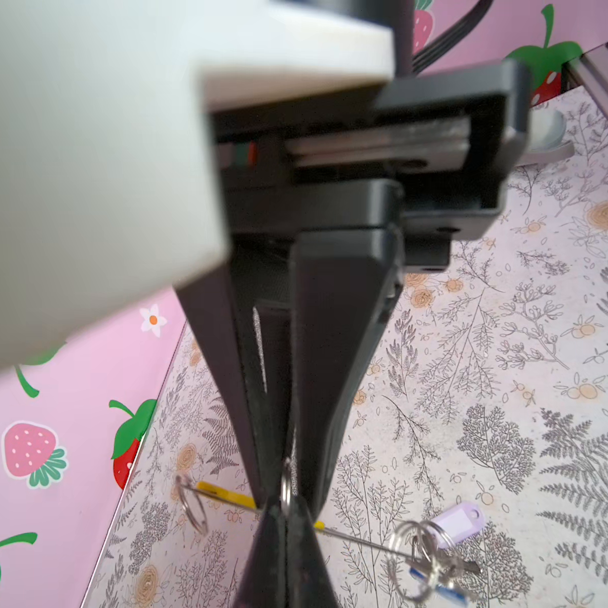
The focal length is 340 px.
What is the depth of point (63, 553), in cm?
49.1
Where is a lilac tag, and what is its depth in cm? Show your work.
Location: (461, 520)
Opposite edges: (444, 531), (481, 510)
Size in the image = √((481 - 444)² + (531 - 510)²) = 43 px
Actual size ≈ 3.5 cm
Distance = focal length × actual size / size in the image = 340 × 3.5 / 43 = 27.7 cm
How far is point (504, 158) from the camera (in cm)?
6.6
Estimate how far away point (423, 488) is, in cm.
32.1
